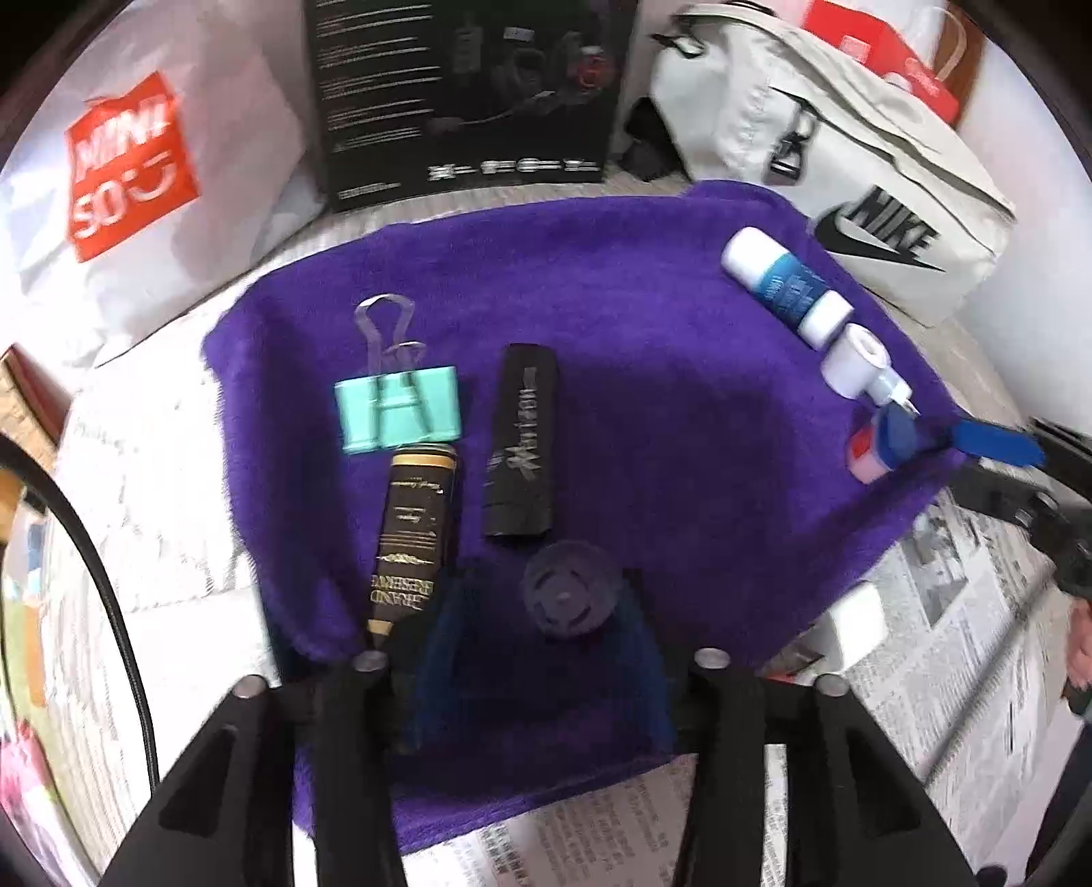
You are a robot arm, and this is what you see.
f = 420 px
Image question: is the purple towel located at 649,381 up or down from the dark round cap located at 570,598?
up
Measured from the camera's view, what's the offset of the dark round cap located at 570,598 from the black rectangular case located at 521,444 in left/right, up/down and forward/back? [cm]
1.5 right / 4.5 down / 2.4 back
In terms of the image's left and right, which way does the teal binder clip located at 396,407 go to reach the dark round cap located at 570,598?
right
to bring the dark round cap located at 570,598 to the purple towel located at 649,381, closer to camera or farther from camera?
farther
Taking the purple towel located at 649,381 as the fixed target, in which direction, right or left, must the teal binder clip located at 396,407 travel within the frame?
right
